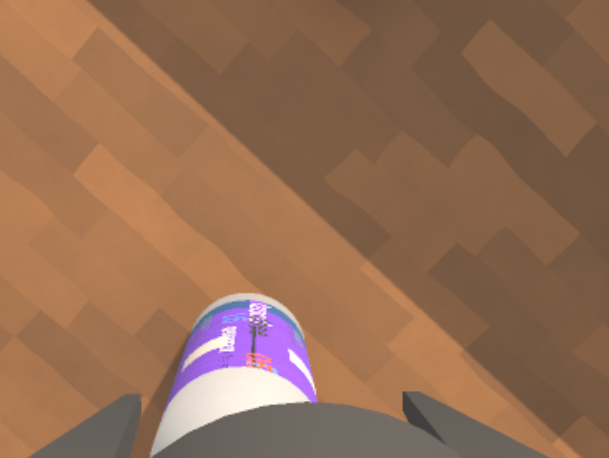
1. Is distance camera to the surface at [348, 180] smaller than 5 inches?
no
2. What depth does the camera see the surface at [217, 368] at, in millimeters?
Roughly 235 millimeters.
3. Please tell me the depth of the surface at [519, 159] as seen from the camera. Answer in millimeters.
It's 340 millimeters away.
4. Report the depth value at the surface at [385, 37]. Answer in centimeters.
Maybe 32.5 centimeters.
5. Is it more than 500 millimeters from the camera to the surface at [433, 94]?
no
